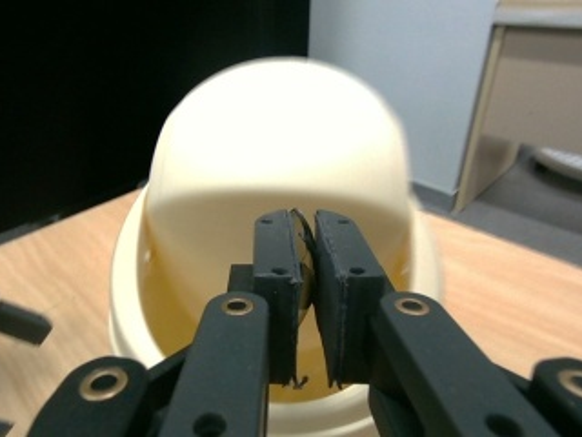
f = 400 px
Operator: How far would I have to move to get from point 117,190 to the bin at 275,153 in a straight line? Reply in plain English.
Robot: Measured point to point, point 117,190 and the bin at 275,153 are 142.1 cm apart.
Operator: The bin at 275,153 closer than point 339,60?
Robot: Yes.
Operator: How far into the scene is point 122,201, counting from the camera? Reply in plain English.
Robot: The distance from the camera to point 122,201 is 49.9 cm.
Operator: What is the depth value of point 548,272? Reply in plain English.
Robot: Point 548,272 lies at roughly 37.5 cm from the camera.
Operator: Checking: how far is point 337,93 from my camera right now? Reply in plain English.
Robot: The distance from the camera to point 337,93 comes out to 13.9 cm.
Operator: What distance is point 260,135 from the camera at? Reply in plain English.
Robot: Point 260,135 is at a depth of 12.8 cm.
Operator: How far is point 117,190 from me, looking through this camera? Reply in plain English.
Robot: The distance between the lens and point 117,190 is 139.9 cm.
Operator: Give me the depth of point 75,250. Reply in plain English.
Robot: The image puts point 75,250 at a depth of 41.1 cm.
